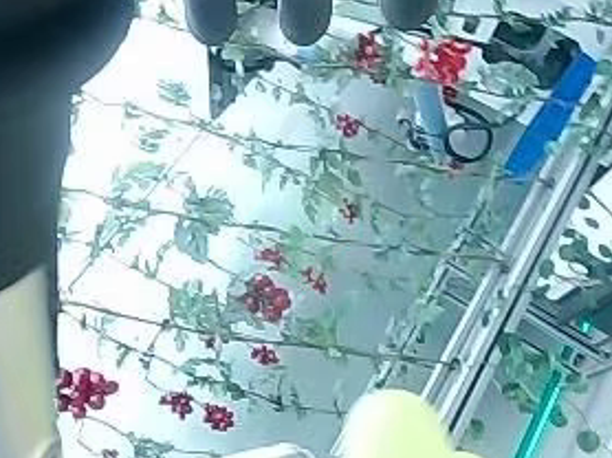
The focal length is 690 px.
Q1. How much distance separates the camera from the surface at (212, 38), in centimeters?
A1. about 21.0 centimeters

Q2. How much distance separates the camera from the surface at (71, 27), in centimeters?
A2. about 5.8 centimeters

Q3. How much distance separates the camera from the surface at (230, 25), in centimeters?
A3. about 20.7 centimeters

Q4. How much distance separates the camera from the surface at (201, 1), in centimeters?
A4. about 19.5 centimeters

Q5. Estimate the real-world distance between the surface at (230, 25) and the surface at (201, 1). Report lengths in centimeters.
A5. about 1.5 centimeters

